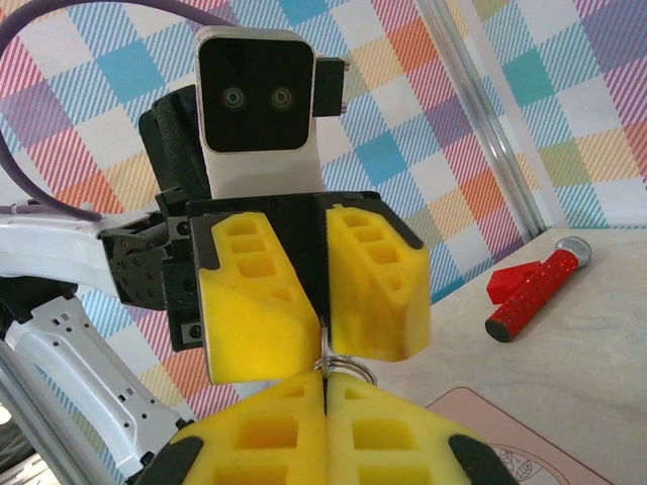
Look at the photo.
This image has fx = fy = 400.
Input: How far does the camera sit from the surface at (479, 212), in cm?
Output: 87.1
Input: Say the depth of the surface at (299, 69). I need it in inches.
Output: 6.0
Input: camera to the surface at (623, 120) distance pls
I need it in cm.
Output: 60.9
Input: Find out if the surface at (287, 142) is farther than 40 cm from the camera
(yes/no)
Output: No
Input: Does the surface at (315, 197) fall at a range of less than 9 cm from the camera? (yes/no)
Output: No
